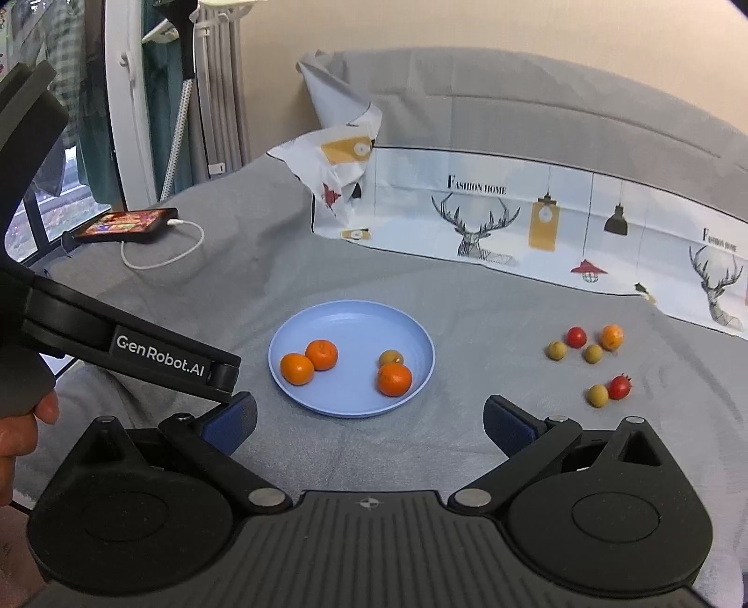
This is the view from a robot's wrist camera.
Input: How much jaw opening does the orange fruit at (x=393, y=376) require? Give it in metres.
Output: roughly 0.04 m
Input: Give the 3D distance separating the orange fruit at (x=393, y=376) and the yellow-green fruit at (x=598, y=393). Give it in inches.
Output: roughly 10 in
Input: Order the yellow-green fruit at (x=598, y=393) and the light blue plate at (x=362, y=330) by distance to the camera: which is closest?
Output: the yellow-green fruit
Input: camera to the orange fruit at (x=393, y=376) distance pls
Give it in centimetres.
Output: roughly 37 cm
